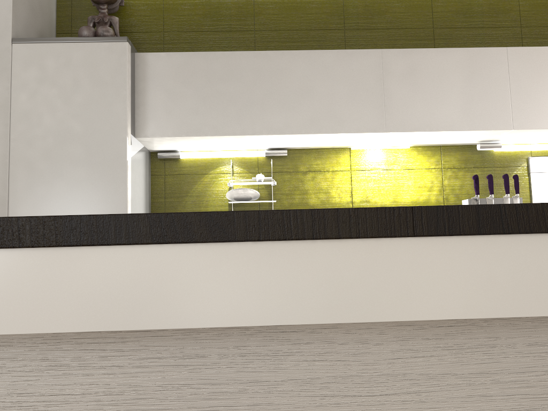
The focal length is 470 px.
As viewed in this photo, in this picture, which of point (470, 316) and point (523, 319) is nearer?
point (470, 316)

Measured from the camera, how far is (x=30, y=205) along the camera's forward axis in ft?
7.03

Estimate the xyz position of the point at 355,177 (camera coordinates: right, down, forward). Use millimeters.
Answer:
(456, -155, 2672)

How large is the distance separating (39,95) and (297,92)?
1214mm

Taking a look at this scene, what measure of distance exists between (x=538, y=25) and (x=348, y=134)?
1439 millimetres

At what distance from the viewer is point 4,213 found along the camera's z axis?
6.99 ft

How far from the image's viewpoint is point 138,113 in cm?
233

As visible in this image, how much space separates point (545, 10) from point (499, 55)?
71 centimetres

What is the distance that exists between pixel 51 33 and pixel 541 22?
9.26 feet

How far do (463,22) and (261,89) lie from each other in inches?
52.6

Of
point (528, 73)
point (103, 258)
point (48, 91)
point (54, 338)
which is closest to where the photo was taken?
point (103, 258)

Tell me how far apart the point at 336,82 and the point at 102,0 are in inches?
51.9

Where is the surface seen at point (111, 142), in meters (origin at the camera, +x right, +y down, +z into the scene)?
(-0.75, -0.29, 2.18)

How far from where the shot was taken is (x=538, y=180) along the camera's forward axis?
2.69 m

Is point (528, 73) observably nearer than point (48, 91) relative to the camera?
No

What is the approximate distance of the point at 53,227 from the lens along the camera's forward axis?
0.80m

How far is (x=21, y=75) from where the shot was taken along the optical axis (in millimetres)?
2198

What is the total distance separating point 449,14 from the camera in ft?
9.12

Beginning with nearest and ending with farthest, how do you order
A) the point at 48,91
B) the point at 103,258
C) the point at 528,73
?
the point at 103,258 → the point at 48,91 → the point at 528,73

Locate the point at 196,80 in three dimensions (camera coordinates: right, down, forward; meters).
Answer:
(-0.38, -0.62, 2.36)

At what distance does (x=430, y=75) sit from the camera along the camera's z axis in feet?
7.85

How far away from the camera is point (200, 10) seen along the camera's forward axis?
8.98 feet
